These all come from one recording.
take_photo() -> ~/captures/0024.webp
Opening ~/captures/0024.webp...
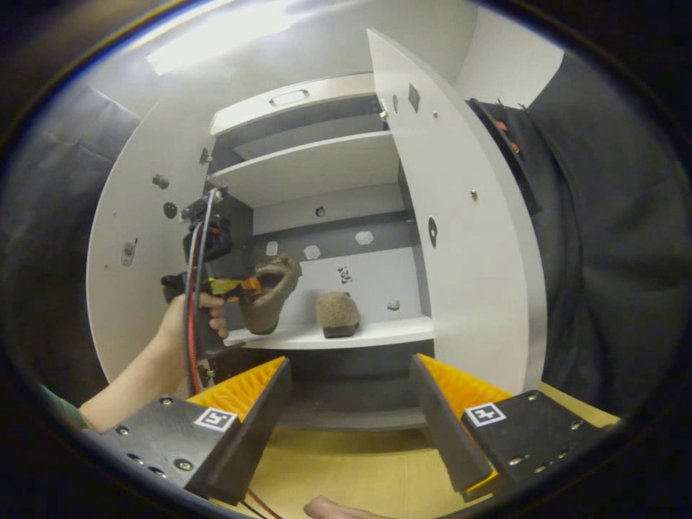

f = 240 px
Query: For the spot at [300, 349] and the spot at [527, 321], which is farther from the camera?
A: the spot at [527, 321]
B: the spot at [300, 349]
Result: B
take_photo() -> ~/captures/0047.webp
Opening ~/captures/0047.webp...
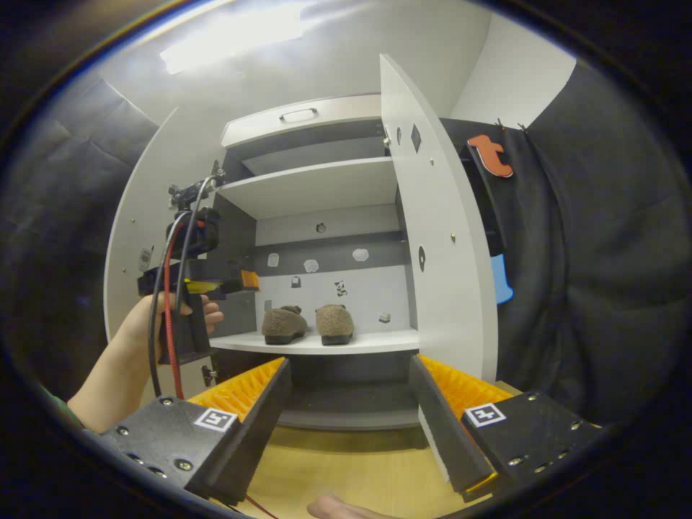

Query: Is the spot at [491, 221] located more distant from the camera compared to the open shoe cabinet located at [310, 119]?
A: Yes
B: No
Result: A
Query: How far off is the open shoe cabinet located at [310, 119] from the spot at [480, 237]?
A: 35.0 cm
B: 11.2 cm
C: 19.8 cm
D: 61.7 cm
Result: D
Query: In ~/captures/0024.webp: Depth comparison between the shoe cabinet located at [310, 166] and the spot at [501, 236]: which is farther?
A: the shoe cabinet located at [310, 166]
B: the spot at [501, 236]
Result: A
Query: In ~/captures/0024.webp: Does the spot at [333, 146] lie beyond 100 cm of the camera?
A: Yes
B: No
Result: B
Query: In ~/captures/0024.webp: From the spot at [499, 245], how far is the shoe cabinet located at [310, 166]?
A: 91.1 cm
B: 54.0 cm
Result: B
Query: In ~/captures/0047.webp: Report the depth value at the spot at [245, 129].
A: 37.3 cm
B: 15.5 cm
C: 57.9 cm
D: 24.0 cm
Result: C
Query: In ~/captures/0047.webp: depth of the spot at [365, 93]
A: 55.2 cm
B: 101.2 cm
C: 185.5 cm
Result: A
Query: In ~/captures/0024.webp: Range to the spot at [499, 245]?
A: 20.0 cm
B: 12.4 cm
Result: B
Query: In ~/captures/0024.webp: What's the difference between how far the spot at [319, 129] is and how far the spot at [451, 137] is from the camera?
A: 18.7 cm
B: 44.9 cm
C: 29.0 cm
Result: B
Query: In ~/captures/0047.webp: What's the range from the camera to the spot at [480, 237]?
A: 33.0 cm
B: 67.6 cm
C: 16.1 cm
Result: C
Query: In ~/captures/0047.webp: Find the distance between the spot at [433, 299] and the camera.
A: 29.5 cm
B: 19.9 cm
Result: A
